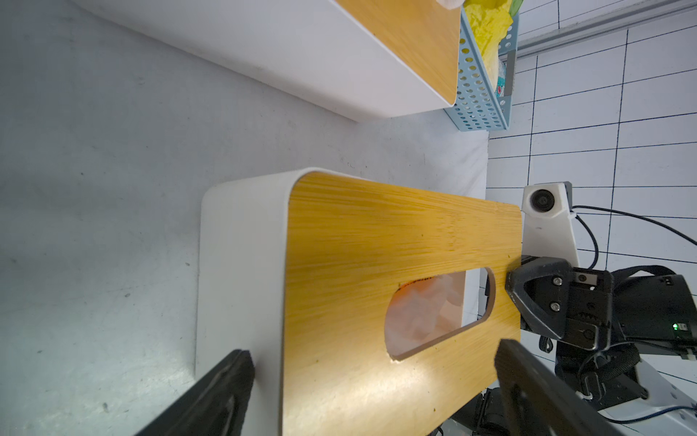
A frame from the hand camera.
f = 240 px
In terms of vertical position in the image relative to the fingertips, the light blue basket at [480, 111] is further up.
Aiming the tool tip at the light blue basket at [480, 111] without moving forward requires 19 centimeters right and 6 centimeters up.
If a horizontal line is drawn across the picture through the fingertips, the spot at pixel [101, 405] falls below it.
